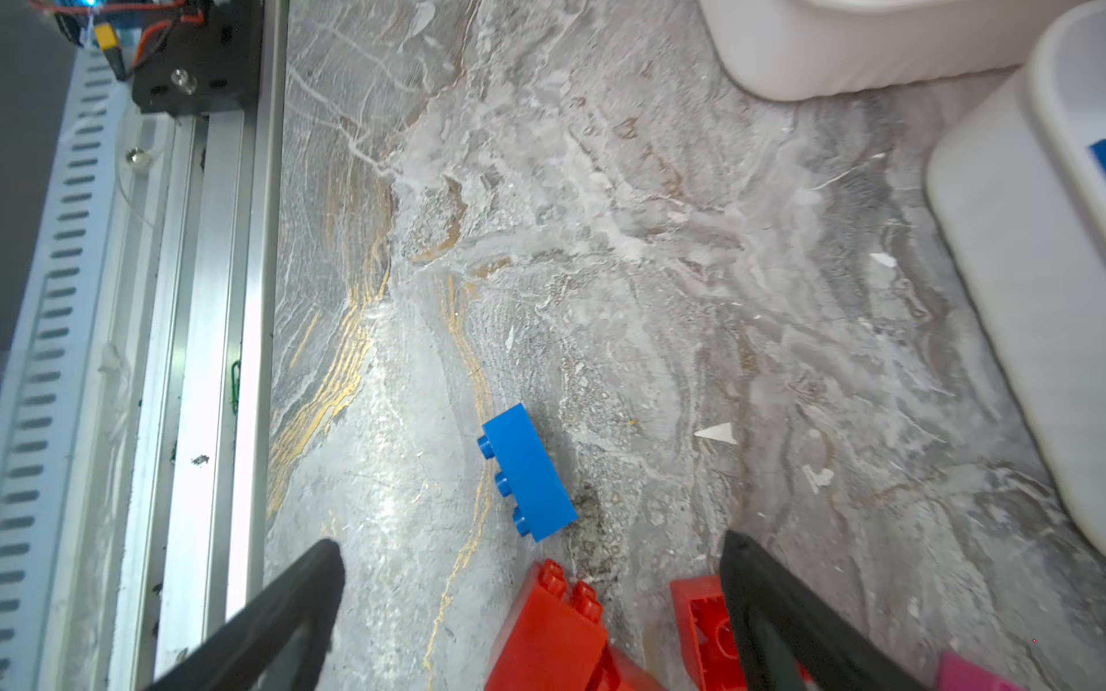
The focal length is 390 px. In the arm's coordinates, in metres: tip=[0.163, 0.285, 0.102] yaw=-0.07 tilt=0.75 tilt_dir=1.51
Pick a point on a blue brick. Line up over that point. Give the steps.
Blue brick: at (527, 478)
Going straight down, the gripper lands at: (523, 519)
Gap right in the picture ≈ 0.001 m
Gap up in the picture ≈ 0.014 m
Picture right, in the arm's axes = (cos(yaw), sin(yaw)) = (cos(-0.07), sin(-0.07)) = (0.998, -0.070)
Picture up, in the arm's axes = (-sin(yaw), cos(yaw)) = (0.070, 0.998)
Move = gap right × picture right + gap up × picture up = 0.001 × (0.998, -0.070) + 0.014 × (0.070, 0.998) = (0.002, 0.014) m
Target = tip + move = (0.163, 0.285) + (0.002, 0.014) = (0.165, 0.299) m
Distance to move = √(0.002² + 0.014²) = 0.014 m
Already lined up (within 0.02 m)? 0.014 < 0.02, so yes
